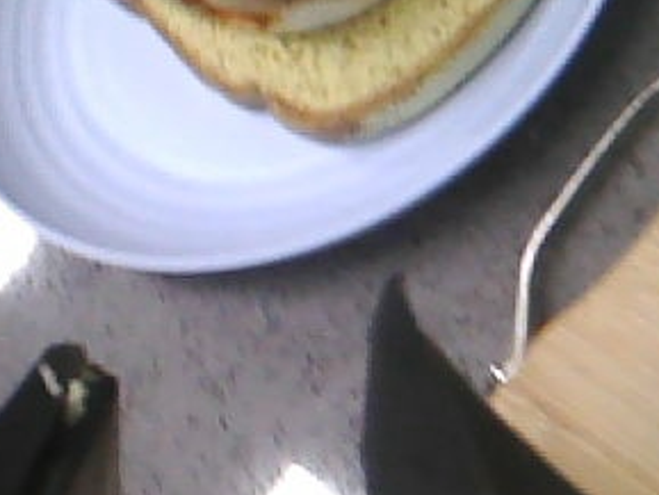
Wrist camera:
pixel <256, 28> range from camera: 30.8 centimeters
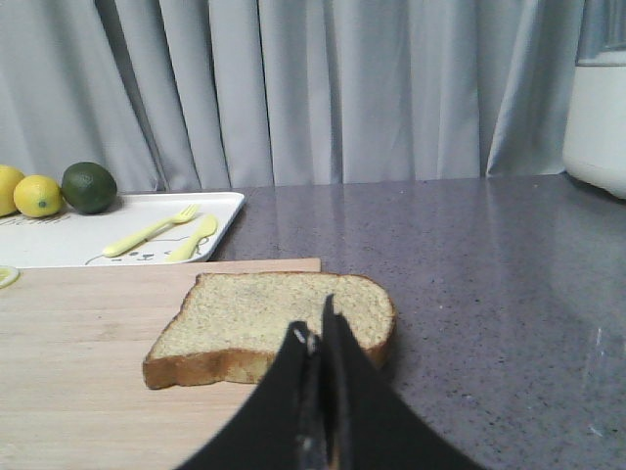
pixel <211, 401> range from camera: 25.8 centimeters
